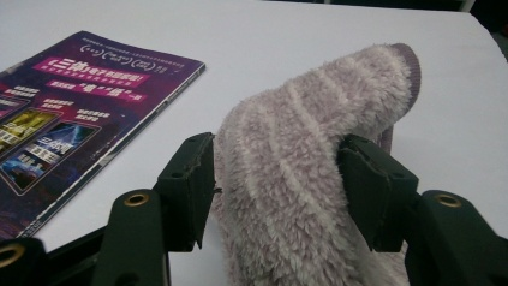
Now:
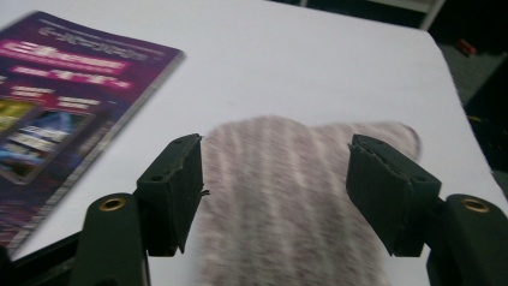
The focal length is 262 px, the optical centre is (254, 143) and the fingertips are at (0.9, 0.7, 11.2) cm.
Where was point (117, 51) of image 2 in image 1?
[140, 64]
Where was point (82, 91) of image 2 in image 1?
[99, 104]
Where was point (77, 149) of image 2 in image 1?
[77, 163]
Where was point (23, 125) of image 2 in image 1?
[39, 136]
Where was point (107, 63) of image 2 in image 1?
[129, 76]
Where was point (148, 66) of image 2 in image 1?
[165, 78]
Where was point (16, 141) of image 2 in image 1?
[30, 152]
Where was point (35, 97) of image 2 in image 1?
[57, 109]
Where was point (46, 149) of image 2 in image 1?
[50, 161]
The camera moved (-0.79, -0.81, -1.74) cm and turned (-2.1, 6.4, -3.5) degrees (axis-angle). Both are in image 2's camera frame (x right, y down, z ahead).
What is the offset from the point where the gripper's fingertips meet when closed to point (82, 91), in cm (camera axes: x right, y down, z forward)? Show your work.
Match in image 1: (99, 104)
Lens distortion: small
Without the rotation = (99, 104) rotated by (2.1, -6.4, 3.5) degrees = (58, 80)
Disparity in x = 58 - 82 = -24 px
Pixels from centre = 58 - 254 = -196 px
Depth = (focal length · move right - pixels from centre · move ahead) / disparity = (262 · (-0.79) - (-196) · (-1.74)) / (-24) = (-206.98 - 341.04) / (-24) = -548.02 / (-24) = 22.8 cm
Right of the camera ≈ -15.1 cm
Down from the camera ≈ -4.6 cm
Offset = (right, down, depth) - fingertips = (-15.1, -4.6, 22.8) - (0.9, 0.7, 11.2) = (-16.0, -5.3, 11.6) cm
Between the fingers? no
